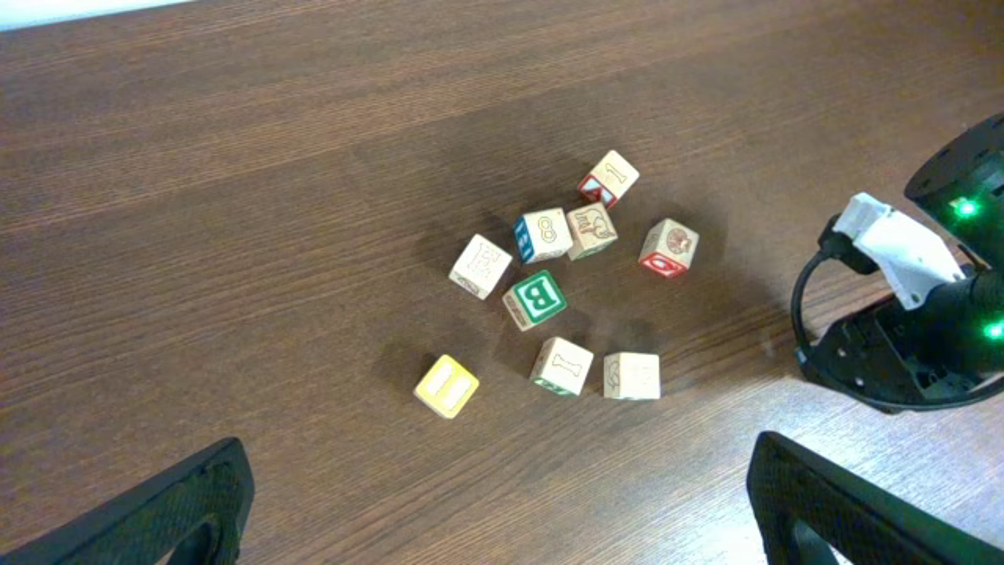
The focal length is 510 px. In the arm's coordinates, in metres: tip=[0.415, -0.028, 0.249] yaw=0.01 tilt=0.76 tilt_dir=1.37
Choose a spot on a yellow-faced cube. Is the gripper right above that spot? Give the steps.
Yellow-faced cube: pixel (447, 385)
Spot straight below the gripper: (423, 440)
Offset right in the picture ≈ 0.012 m
Offset up in the picture ≈ 0.035 m
Picture right, in the arm's axes = (cos(yaw), sin(yaw)) = (cos(0.01), sin(0.01)) = (1.000, 0.010)
Picture up, in the arm's axes = (-sin(yaw), cos(yaw)) = (-0.010, 1.000)
Move = offset right × picture right + offset up × picture up = 0.012 × (1.000, 0.010) + 0.035 × (-0.010, 1.000) = (0.012, 0.035) m
Target = tip + move = (0.415, -0.028) + (0.012, 0.035) = (0.427, 0.007) m
Distance to move = √(0.012² + 0.035²) = 0.037 m
Lined up (within 0.02 m)? 0.037 ≥ 0.02, so no
